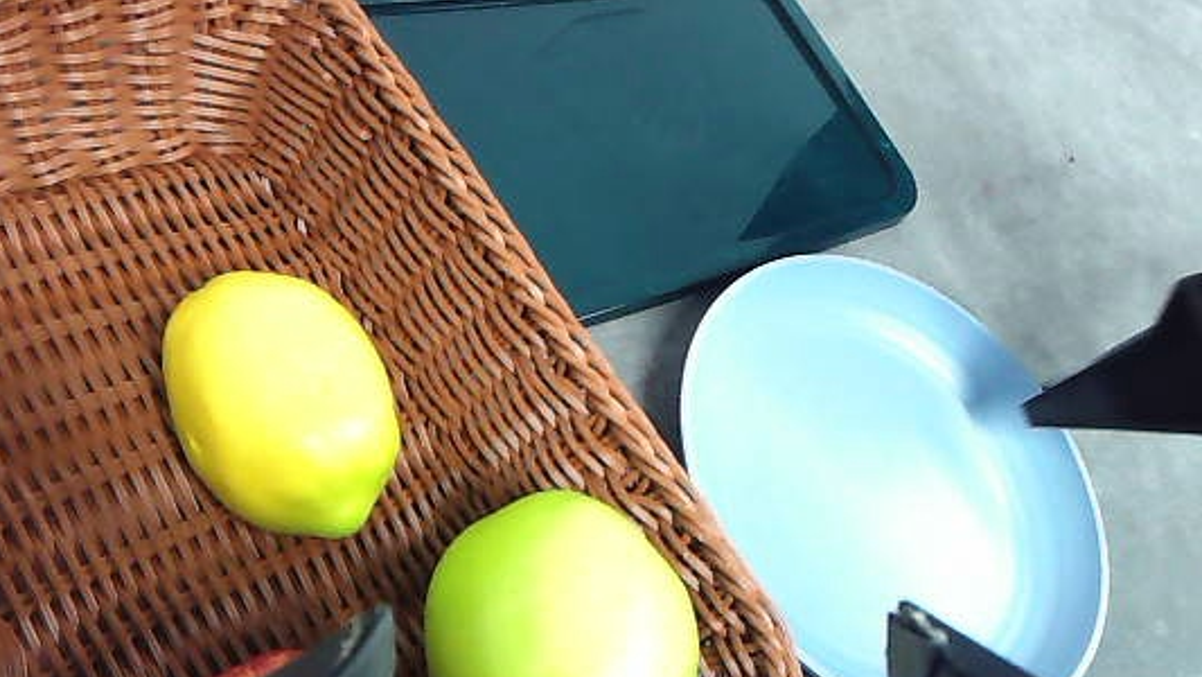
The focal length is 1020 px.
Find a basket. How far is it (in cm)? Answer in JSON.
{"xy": [138, 127], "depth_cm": 32.1}
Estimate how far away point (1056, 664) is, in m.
0.40
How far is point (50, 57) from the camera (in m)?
0.29
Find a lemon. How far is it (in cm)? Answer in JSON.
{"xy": [278, 387], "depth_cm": 25.9}
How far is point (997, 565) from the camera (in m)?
0.43
